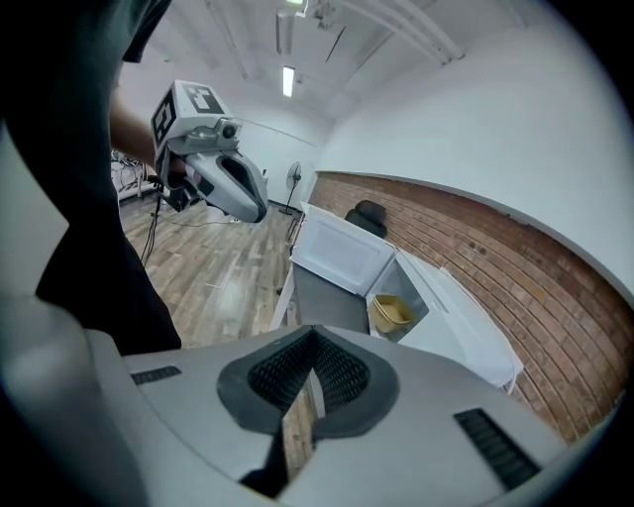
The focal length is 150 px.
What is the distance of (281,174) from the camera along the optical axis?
3.881 m

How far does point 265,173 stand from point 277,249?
2804 mm

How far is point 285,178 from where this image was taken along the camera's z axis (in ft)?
12.982

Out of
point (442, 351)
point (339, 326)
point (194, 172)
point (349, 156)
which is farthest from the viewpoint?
point (349, 156)

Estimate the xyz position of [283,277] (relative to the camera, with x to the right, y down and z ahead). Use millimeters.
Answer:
(-386, 287, 1668)

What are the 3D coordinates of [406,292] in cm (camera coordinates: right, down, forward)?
(37.4, 16.9, 56.7)

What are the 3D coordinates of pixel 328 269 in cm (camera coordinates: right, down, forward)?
(4.3, 7.0, 60.5)

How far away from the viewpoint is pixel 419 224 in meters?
0.952

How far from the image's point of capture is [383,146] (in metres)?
1.343

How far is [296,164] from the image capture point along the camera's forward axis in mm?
3618

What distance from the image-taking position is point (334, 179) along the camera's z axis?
9.221ft

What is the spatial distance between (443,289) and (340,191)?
7.867 feet

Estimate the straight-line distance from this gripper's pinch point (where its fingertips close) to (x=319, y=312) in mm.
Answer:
372

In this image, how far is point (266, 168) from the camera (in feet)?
12.191

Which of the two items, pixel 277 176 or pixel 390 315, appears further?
pixel 277 176

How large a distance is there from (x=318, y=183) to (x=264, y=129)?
2.146 m

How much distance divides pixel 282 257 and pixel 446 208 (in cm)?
183.7

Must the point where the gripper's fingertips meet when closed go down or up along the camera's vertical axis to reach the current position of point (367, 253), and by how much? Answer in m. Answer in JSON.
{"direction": "up", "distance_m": 0.048}

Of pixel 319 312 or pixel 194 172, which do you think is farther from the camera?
pixel 319 312

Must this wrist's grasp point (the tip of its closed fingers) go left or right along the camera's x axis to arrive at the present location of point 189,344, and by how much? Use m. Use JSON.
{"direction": "left", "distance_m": 0.805}

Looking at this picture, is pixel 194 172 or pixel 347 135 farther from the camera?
pixel 347 135

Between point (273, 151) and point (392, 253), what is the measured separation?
438.6 centimetres

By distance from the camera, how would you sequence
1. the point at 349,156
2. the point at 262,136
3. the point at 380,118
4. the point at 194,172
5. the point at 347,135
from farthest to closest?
the point at 262,136 → the point at 347,135 → the point at 349,156 → the point at 380,118 → the point at 194,172

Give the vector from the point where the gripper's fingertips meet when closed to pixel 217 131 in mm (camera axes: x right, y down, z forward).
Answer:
(-114, -199, 24)

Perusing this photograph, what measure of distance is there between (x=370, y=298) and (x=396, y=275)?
13.2 cm

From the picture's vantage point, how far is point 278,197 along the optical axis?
410.2cm

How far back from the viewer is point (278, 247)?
2.217m
